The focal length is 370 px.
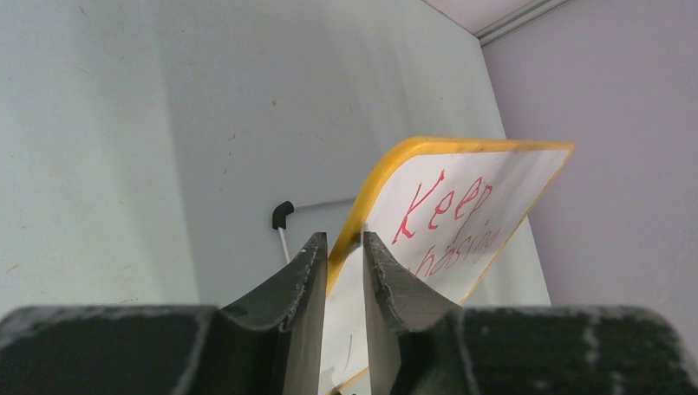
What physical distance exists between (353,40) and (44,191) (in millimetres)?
348

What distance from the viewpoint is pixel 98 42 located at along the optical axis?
0.768 ft

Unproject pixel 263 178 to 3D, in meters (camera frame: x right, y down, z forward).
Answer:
(-0.069, -0.015, 0.299)

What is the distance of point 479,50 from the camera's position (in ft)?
2.509

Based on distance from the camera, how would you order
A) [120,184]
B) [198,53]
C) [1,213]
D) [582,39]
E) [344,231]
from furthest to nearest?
1. [582,39]
2. [198,53]
3. [120,184]
4. [1,213]
5. [344,231]

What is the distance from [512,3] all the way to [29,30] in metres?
0.764

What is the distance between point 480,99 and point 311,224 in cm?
51.4

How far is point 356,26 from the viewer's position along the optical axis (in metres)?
0.453

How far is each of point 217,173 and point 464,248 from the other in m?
0.193

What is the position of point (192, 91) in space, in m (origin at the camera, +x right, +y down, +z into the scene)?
(-0.115, -0.078, 0.273)

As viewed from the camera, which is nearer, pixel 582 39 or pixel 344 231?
pixel 344 231

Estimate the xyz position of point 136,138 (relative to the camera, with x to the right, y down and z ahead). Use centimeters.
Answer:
(-13.6, -3.8, 23.6)

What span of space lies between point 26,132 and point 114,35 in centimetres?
8.7

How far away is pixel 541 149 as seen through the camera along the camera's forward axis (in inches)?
10.23

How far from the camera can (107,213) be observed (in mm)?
215

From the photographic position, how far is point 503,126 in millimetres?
801

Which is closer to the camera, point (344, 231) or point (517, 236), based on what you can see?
point (344, 231)

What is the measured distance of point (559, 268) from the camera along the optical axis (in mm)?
730

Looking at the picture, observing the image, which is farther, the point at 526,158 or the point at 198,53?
the point at 198,53

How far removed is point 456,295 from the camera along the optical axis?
1.252 ft

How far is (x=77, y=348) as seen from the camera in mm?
32

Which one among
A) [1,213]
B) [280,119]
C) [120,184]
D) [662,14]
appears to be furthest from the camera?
[662,14]

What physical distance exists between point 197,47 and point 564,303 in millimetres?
767
